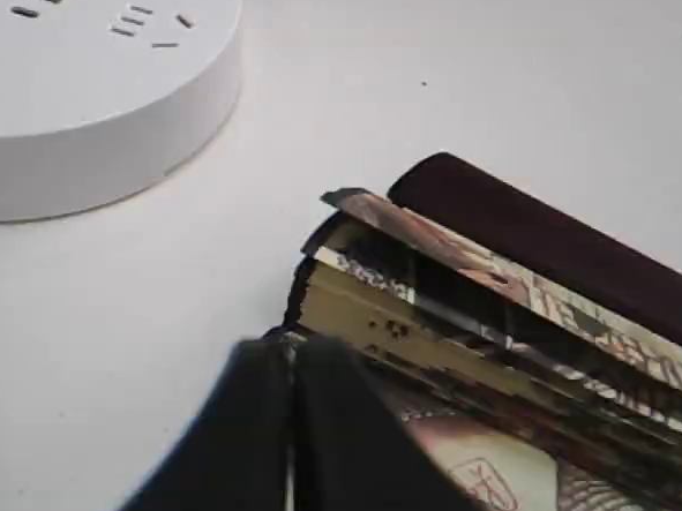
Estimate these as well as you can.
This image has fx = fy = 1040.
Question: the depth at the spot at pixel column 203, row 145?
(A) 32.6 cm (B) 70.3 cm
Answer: (A)

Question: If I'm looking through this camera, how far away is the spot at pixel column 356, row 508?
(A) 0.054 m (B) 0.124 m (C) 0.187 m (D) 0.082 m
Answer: (D)

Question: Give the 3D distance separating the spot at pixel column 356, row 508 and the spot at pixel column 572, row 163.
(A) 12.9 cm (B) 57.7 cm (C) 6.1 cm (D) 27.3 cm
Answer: (D)

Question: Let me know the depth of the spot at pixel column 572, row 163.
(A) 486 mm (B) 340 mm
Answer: (B)

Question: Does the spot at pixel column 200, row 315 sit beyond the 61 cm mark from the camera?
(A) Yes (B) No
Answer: (B)

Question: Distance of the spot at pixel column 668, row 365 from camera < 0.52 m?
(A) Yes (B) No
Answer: (A)

